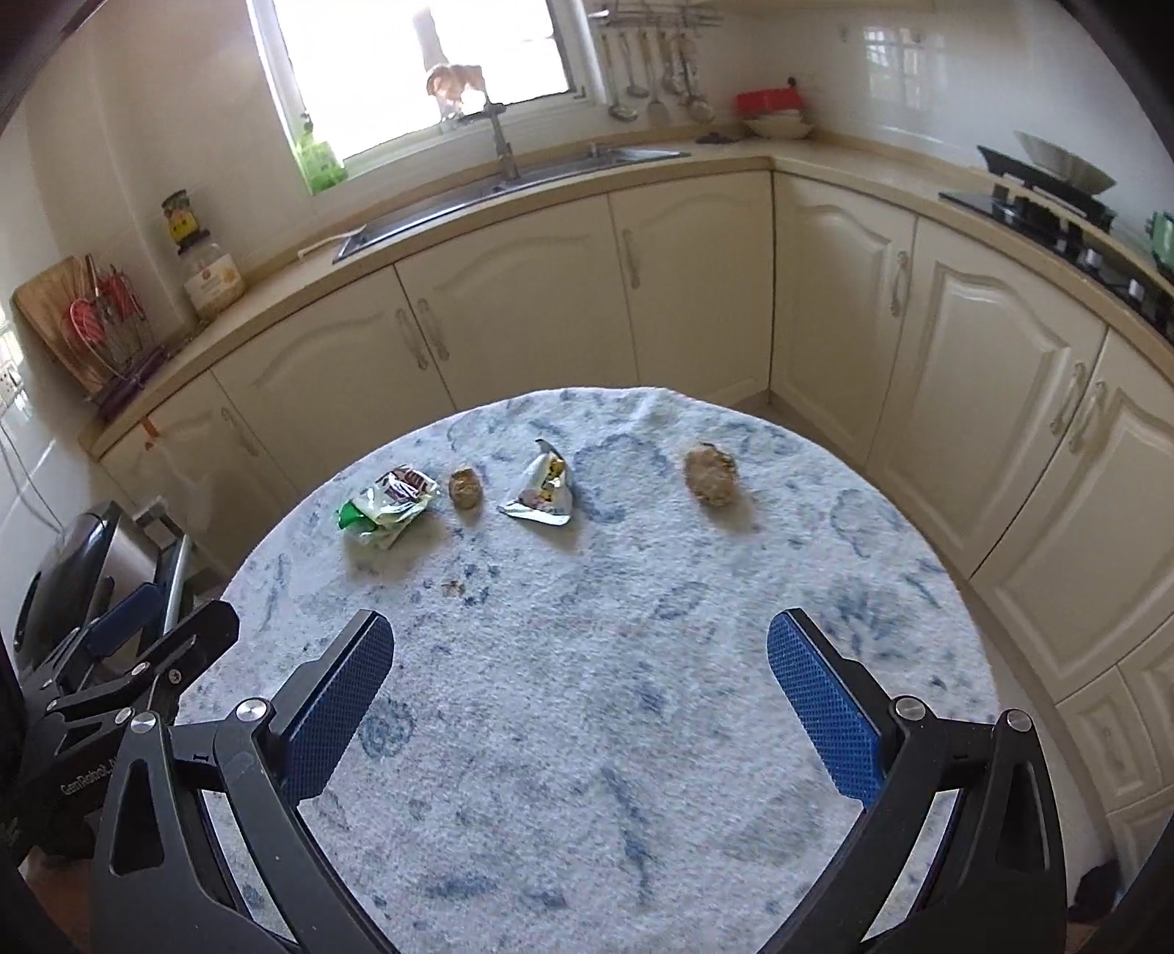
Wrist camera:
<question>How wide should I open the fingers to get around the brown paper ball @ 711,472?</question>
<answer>3.1 cm, roughly.</answer>
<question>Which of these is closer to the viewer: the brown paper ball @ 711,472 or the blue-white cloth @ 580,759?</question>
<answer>The blue-white cloth is nearer the lens.</answer>
